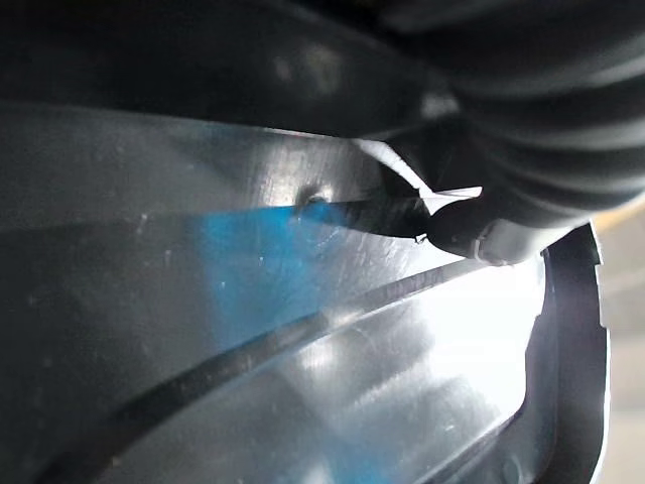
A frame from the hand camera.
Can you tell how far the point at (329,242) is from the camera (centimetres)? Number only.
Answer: 9.2
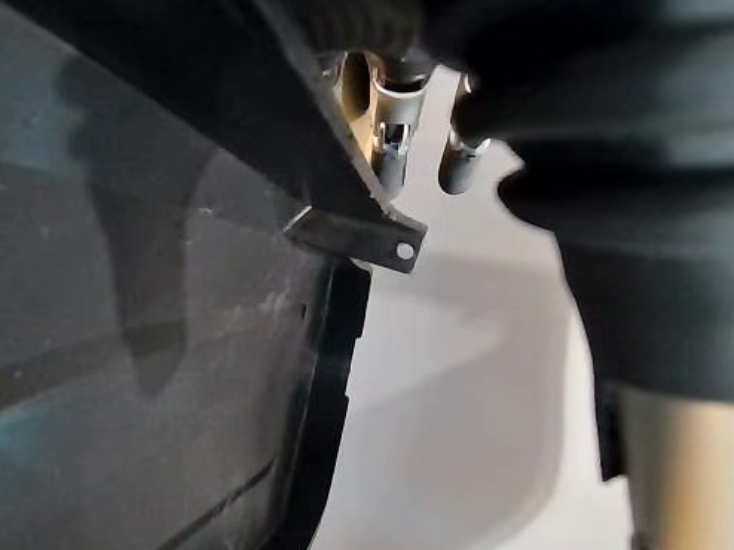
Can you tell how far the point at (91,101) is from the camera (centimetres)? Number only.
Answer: 8.0
